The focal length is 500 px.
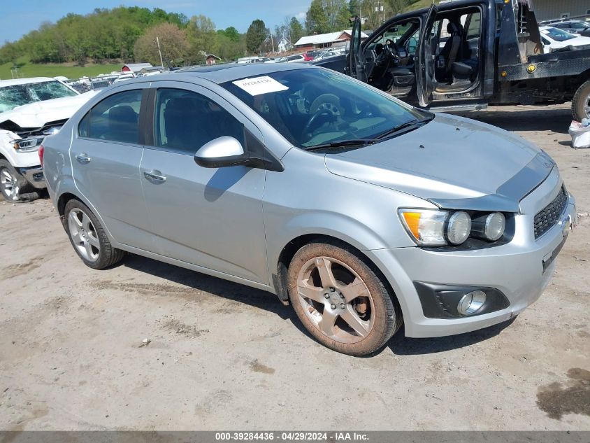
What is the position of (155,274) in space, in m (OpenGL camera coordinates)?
(-1.31, -0.50, -4.74)

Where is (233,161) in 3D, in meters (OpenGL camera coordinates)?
(-0.38, 0.37, -3.07)

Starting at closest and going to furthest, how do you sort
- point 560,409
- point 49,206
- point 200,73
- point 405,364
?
point 560,409 < point 405,364 < point 200,73 < point 49,206

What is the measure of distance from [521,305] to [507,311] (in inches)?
3.8

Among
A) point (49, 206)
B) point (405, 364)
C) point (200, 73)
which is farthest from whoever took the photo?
point (49, 206)

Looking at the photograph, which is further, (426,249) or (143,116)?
(143,116)

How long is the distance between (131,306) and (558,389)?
3112mm

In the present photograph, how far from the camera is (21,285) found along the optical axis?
488 centimetres

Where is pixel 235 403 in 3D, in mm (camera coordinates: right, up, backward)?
(-334, -1027, -2848)

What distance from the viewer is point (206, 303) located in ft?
13.2

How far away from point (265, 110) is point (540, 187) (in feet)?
5.74

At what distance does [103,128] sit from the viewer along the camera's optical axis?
4.32m

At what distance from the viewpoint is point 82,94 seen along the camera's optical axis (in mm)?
9558

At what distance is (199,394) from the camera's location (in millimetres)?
2957

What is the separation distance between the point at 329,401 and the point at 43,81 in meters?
10.1

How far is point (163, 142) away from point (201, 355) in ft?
5.17

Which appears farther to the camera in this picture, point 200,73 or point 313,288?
point 200,73

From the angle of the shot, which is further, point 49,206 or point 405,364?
point 49,206

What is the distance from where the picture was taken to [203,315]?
12.6ft

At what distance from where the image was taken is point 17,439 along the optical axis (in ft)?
9.12

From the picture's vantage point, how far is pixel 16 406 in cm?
305

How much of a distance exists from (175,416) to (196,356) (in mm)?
567

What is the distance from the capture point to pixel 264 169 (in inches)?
123
